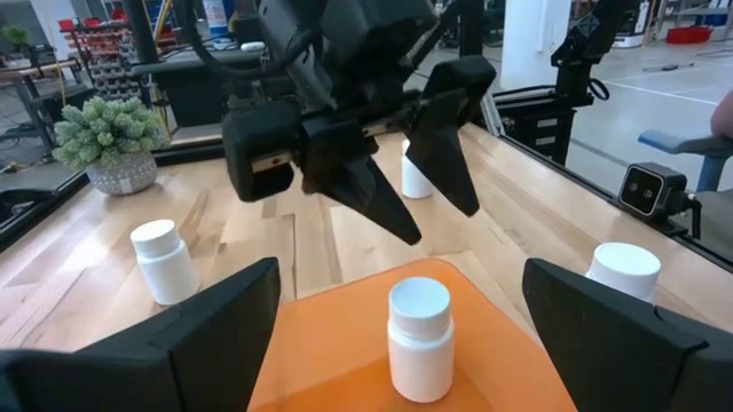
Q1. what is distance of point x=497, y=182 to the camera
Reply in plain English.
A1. Along the camera's viewing axis, point x=497, y=182 is 0.506 m out.

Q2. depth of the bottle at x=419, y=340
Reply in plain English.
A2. Measured from the camera, the bottle at x=419, y=340 is 0.217 m away.

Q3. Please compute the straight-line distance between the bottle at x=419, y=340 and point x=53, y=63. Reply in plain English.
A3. Measured point to point, the bottle at x=419, y=340 and point x=53, y=63 are 4.643 m apart.

